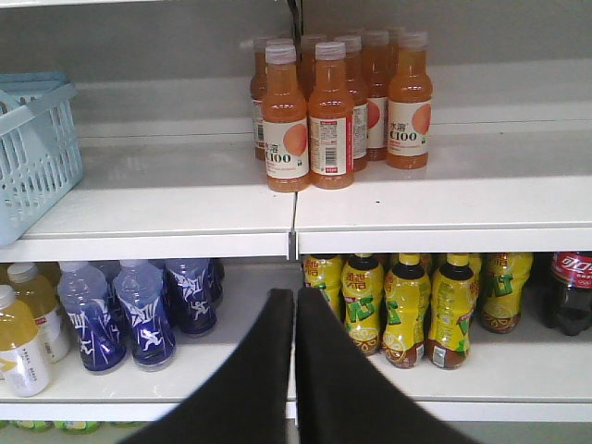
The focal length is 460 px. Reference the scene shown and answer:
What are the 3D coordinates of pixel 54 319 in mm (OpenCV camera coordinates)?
(-397, 186, 760)

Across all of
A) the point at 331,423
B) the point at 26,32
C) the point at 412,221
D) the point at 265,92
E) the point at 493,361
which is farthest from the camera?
the point at 26,32

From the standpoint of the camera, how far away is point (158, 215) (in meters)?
0.62

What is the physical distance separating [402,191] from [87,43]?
24.04 inches

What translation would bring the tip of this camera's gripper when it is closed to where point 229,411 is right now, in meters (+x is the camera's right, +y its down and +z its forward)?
(-0.009, -0.001, -0.055)

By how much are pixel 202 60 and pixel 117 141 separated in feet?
0.76

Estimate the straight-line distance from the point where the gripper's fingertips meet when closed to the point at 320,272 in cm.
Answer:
62.6

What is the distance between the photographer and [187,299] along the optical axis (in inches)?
31.51

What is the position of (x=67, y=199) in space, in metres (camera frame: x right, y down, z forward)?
(-0.333, -0.012, 0.677)

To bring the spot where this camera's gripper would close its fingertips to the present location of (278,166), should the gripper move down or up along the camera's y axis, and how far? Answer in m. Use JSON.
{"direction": "up", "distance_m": 0.087}

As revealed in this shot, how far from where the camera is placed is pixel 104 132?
88.5 centimetres

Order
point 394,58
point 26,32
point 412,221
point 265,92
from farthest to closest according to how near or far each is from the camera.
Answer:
point 26,32, point 394,58, point 265,92, point 412,221

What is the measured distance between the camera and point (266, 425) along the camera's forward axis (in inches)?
2.40

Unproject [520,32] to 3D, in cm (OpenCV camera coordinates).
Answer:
(37.9, -29.4, 77.5)

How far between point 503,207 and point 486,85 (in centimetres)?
32.2

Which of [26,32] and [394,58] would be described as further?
[26,32]

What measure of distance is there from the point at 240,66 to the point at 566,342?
2.412 feet

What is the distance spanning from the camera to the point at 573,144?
771 millimetres

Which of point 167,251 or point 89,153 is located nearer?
point 167,251

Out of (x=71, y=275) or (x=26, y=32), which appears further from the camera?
(x=26, y=32)

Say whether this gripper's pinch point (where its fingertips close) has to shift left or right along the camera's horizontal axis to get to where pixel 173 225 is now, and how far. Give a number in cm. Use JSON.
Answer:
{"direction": "left", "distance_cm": 15.7}

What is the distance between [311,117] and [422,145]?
19.1 cm

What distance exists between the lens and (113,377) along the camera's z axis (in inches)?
29.85

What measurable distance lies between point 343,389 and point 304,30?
80.4 centimetres

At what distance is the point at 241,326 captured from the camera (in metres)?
0.85

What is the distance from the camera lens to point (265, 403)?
0.07 meters

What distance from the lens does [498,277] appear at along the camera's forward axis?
752mm
